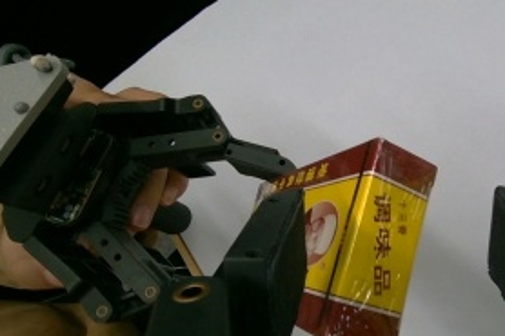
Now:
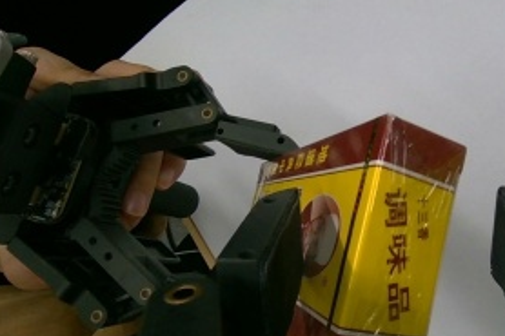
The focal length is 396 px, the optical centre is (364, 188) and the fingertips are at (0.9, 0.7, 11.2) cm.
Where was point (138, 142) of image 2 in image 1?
[152, 158]
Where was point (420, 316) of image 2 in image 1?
[398, 294]
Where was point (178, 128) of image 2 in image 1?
[191, 147]
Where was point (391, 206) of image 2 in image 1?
[379, 206]
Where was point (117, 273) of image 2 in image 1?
[124, 273]
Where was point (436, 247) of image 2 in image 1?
[412, 241]
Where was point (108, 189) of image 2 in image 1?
[119, 198]
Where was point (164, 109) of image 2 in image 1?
[178, 131]
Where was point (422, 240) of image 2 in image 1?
[401, 235]
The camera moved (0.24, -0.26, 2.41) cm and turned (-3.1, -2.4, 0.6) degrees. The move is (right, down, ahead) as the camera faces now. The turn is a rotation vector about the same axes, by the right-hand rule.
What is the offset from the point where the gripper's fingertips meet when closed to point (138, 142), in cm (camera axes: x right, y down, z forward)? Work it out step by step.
Same point in image 1: (152, 158)
Lens distortion: small
With the camera's turn undone = (152, 158) rotated by (3.1, 2.4, -0.6) degrees = (171, 139)
Parallax in x = 171 - 138 = 33 px
Pixels from centre = 171 - 364 = -193 px
Depth = (focal length × move right - pixels from centre × move ahead) / parallax = (396 × 0.24 - (-193) × 2.41) / 33 = (95.04 - (-465.13)) / 33 = 560.17 / 33 = 17.0 cm
Right of the camera = (x - centre x) × depth / focal length = (138 - 364) × 17.0 / 396 = -9.7 cm
Down from the camera = (y - centre y) × depth / focal length = (142 - 188) × 17.0 / 396 = -2.0 cm
From the fingertips = (right, down, depth) - fingertips = (-9.7, -2.0, 17.0) - (0.9, 0.7, 11.2) = (-10.6, -2.7, 5.8) cm
Between the fingers? no
